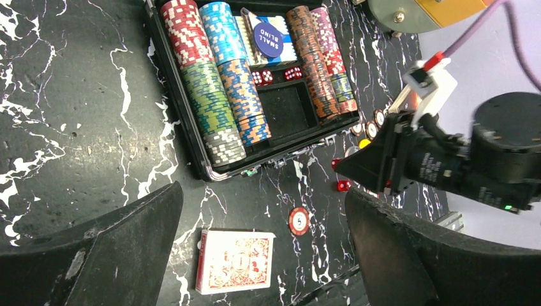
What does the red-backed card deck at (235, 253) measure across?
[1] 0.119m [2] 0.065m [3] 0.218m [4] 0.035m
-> [2] 0.065m
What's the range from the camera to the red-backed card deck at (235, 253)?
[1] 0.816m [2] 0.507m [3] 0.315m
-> [3] 0.315m
